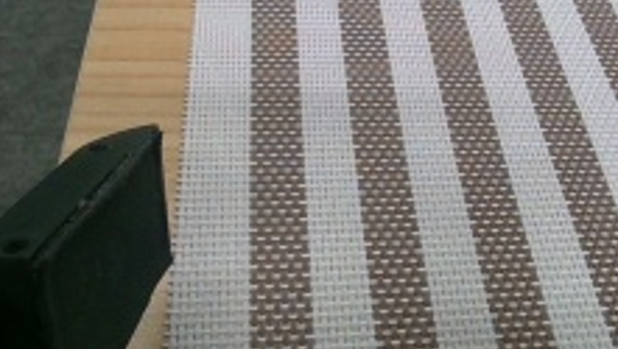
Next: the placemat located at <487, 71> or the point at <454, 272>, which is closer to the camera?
the point at <454, 272>

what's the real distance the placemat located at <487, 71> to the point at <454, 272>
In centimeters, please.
around 5.6 centimeters

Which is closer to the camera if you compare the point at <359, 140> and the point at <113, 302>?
the point at <113, 302>

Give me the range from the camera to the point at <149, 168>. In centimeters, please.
around 9.0 centimeters

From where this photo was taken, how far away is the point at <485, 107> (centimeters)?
around 14.2 centimeters

